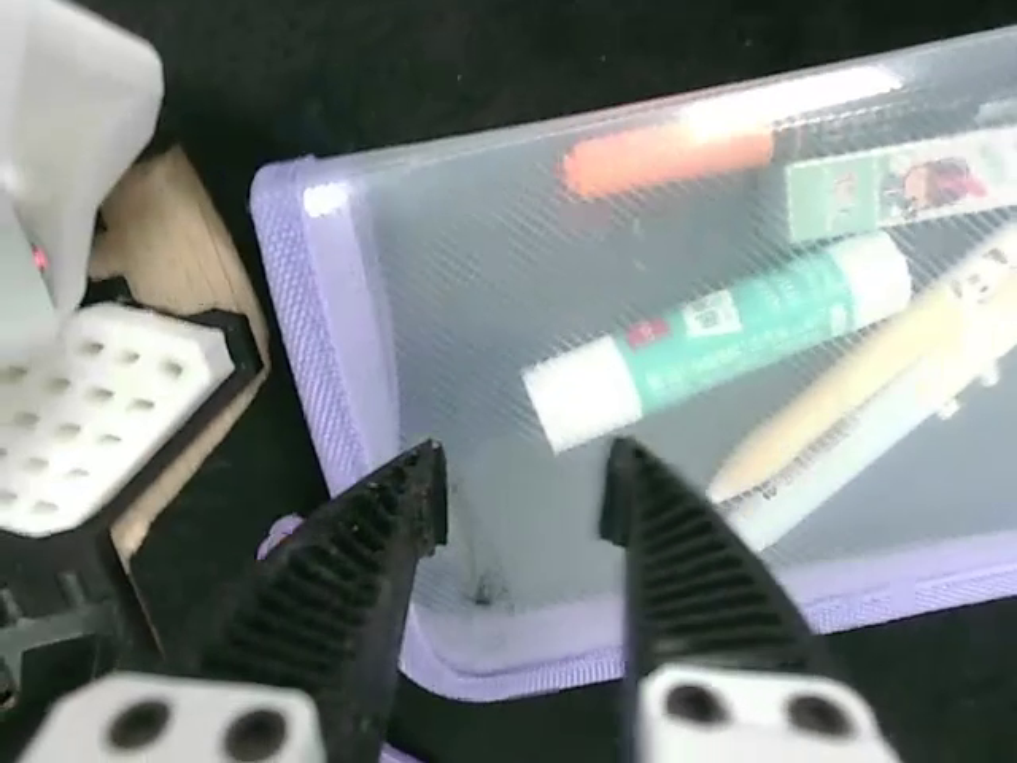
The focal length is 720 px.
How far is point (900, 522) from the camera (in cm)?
18.3
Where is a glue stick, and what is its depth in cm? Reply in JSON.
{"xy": [714, 334], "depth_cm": 16.8}
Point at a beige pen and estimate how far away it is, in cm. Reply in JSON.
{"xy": [858, 391], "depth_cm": 17.4}
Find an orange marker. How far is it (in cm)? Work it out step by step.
Position in the image: (668, 159)
Endpoints: (562, 174), (772, 132)
Size in pixels = √((772 - 562)² + (174 - 132)²) = 214 px
Real size ≈ 4.6 cm
Distance = focal length × real size / size in pixels = 720 × 4.6 / 214 = 15.5 cm
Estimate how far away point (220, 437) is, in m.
0.180
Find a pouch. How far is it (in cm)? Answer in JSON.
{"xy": [463, 271], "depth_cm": 16.4}
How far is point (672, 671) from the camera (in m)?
0.080
